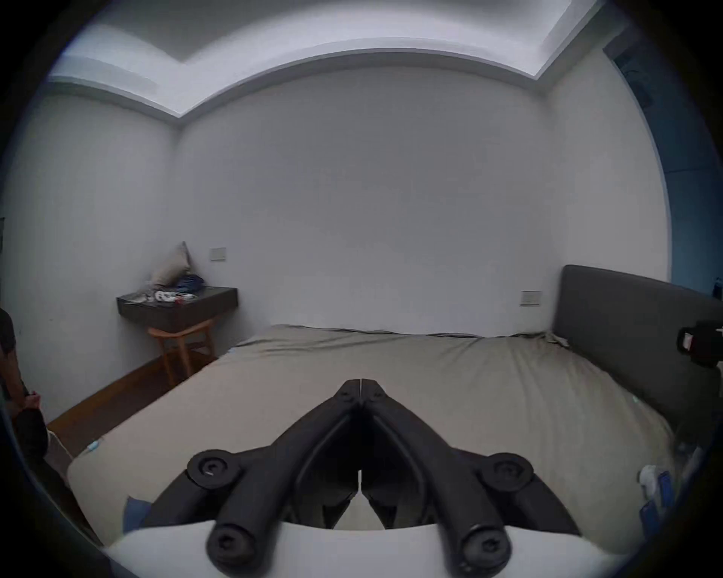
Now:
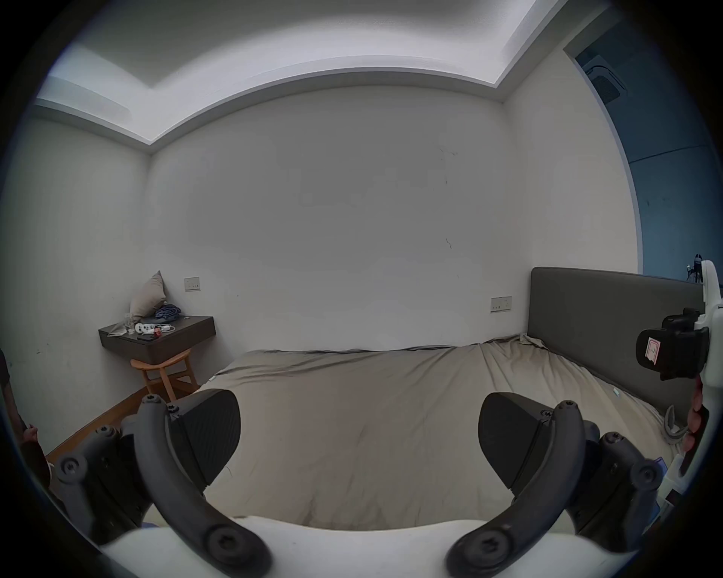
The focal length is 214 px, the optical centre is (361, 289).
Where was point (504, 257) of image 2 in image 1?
[538, 251]
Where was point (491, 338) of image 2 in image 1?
[518, 332]
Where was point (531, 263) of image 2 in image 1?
[563, 261]
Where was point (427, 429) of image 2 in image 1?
[457, 417]
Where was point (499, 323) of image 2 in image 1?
[527, 318]
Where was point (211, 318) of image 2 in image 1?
[235, 290]
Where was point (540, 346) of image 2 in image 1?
[565, 345]
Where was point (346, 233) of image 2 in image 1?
[382, 211]
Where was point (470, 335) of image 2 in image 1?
[497, 327]
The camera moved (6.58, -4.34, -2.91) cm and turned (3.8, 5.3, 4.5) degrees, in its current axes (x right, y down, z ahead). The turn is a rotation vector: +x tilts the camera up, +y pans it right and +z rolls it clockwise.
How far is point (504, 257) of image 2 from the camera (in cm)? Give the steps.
Same point in image 1: (538, 251)
Lens distortion: too large to triangulate
Depth: about 119.2 cm
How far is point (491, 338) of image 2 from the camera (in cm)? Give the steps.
Same point in image 1: (518, 332)
Lens distortion: too large to triangulate
Depth: about 127.1 cm
